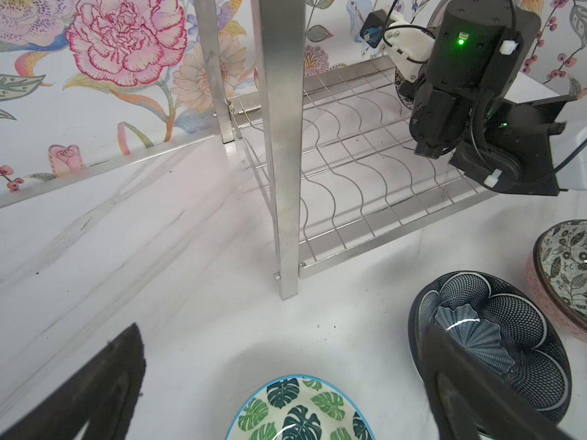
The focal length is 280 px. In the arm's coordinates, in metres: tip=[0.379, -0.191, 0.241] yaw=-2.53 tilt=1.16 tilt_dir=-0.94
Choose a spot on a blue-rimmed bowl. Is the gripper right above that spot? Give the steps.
Blue-rimmed bowl: at (298, 407)
Going straight down, the gripper lands at: (286, 398)
Offset right in the picture ≈ 0.011 m
Offset up in the picture ≈ -0.005 m
Picture right, in the arm's axes = (cos(yaw), sin(yaw)) = (cos(-2.53), sin(-2.53)) = (-0.819, -0.574)
Picture up, in the arm's axes = (-sin(yaw), cos(yaw)) = (0.574, -0.819)
Move = offset right × picture right + offset up × picture up = 0.011 × (-0.819, -0.574) + (-0.005) × (0.574, -0.819) = (-0.012, -0.002) m
New position = tip + move = (0.379, -0.191) + (-0.012, -0.002) = (0.367, -0.193) m
Length of the move = √((-0.012)² + (-0.002)²) = 0.012 m
Lined up (within 0.02 m)? 0.012 < 0.02, so yes
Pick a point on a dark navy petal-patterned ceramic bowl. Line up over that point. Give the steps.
Dark navy petal-patterned ceramic bowl: at (488, 317)
Going straight down, the gripper lands at: (286, 398)
Offset right in the picture ≈ 0.200 m
Offset up in the picture ≈ 0.059 m
Picture right, in the arm's axes = (cos(yaw), sin(yaw)) = (cos(-2.53), sin(-2.53)) = (-0.819, -0.574)
Picture up, in the arm's axes = (-sin(yaw), cos(yaw)) = (0.574, -0.819)
Move = offset right × picture right + offset up × picture up = 0.200 × (-0.819, -0.574) + 0.059 × (0.574, -0.819) = (-0.130, -0.163) m
New position = tip + move = (0.379, -0.191) + (-0.130, -0.163) = (0.249, -0.354) m
Length of the move = √((-0.130)² + (-0.163)²) = 0.208 m
Lined up before moving (within 0.02 m)? 0.208 ≥ 0.02, so no
